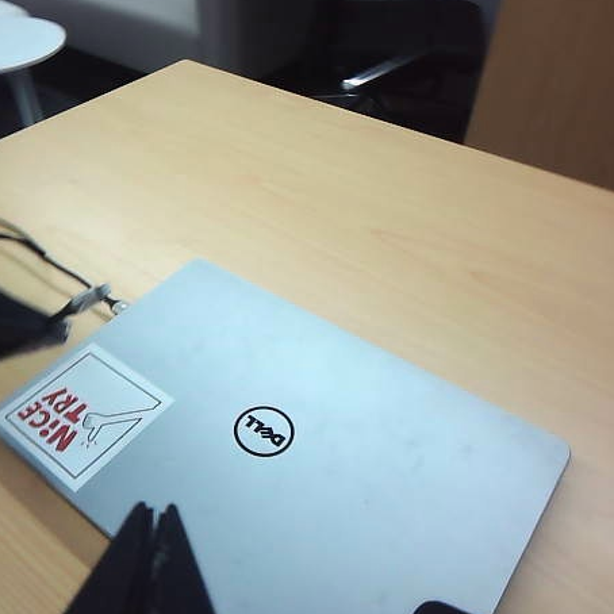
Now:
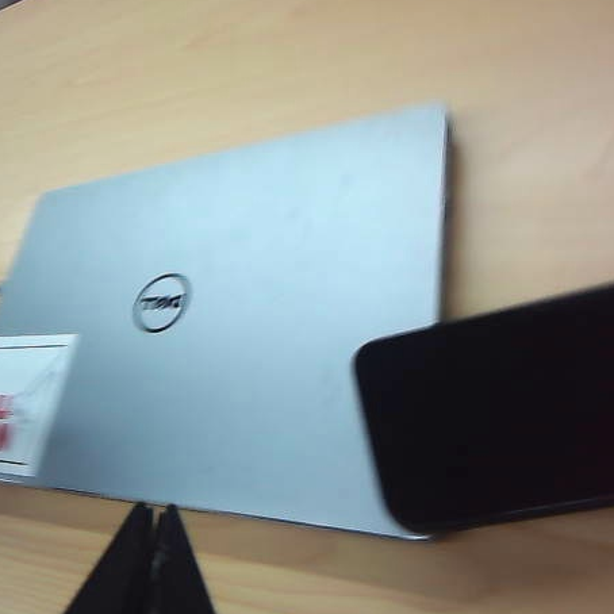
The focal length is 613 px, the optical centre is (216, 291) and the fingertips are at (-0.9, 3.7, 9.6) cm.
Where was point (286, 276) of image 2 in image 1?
[380, 489]
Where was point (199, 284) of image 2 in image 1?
[301, 439]
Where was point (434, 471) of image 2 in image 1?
out of view
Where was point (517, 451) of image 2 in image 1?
out of view
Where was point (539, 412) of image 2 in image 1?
out of view
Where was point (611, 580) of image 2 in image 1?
out of view
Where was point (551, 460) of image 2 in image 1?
out of view
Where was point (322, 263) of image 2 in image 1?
[416, 502]
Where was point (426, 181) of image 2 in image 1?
[531, 499]
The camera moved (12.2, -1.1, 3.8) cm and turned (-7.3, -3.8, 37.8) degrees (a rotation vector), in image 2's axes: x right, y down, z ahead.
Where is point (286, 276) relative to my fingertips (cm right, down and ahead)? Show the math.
Match in image 1: (380, 489)
Lens distortion: small
Without the rotation = (380, 489) rotated by (7.3, 3.8, -37.8) degrees = (481, 261)
Parallax in x = 481 - 286 = 195 px
Pixels from centre = 481 - 216 = 265 px
Depth = (focal length · move right - pixels from centre · move ahead) / parallax = (613 · 12.2 - 265 · 3.8) / 195 = (7478.6 - 1007) / 195 = 6471.6 / 195 = 33.2 cm
Right of the camera = (x - centre x) · depth / focal length = (286 - 216) · 33.2 / 613 = 3.8 cm
Down from the camera = (y - centre y) · depth / focal length = (276 - 291) · 33.2 / 613 = -0.8 cm
From the fingertips = (right, down, depth) - fingertips = (3.8, -0.8, 33.2) - (-0.9, 3.7, 9.6) = (4.7, -4.5, 23.6) cm
Between the fingers? no
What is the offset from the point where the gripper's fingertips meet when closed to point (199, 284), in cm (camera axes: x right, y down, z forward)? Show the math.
Match in image 1: (301, 439)
Lens distortion: small
Without the rotation = (301, 439) rotated by (7.3, 3.8, -37.8) degrees = (387, 270)
Parallax in x = 387 - 199 = 188 px
Pixels from centre = 387 - 216 = 171 px
Depth = (focal length · move right - pixels from centre · move ahead) / parallax = (613 · 12.2 - 171 · 3.8) / 188 = (7478.6 - 649.8) / 188 = 6828.8 / 188 = 36.3 cm
Right of the camera = (x - centre x) · depth / focal length = (199 - 216) · 36.3 / 613 = -1.0 cm
Down from the camera = (y - centre y) · depth / focal length = (284 - 291) · 36.3 / 613 = -0.4 cm
From the fingertips = (right, down, depth) - fingertips = (-1.0, -0.4, 36.3) - (-0.9, 3.7, 9.6) = (-0.1, -4.1, 26.7) cm
Between the fingers? no
